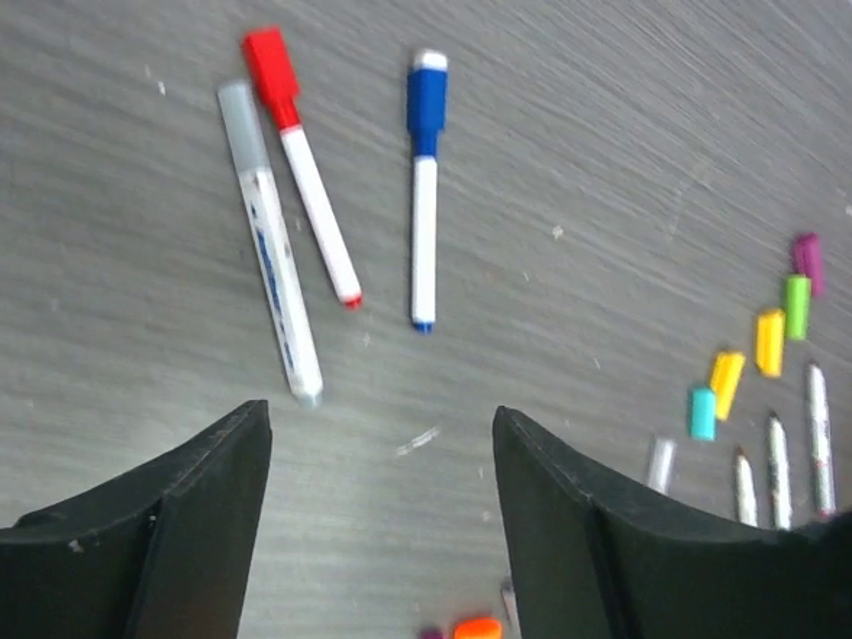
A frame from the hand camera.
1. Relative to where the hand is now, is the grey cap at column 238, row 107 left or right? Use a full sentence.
Aligning the TCP with the grey cap at column 238, row 107 requires a shift to the left.
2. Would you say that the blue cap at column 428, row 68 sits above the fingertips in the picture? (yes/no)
Yes.
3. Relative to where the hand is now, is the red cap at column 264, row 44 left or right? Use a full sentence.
Aligning the TCP with the red cap at column 264, row 44 requires a shift to the left.
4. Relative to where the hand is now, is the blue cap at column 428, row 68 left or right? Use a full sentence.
Aligning the TCP with the blue cap at column 428, row 68 requires a shift to the right.
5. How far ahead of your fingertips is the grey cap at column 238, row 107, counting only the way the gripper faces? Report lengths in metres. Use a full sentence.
In the pointing direction, the distance still to close between the jaws and the grey cap at column 238, row 107 is 0.113 m.
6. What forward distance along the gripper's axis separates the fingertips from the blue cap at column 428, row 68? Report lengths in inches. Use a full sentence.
In the gripper's forward direction, the gap from the tips to the blue cap at column 428, row 68 measures 5.7 in.
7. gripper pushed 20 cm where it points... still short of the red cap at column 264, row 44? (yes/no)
no
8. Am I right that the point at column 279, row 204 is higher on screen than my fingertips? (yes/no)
Yes.
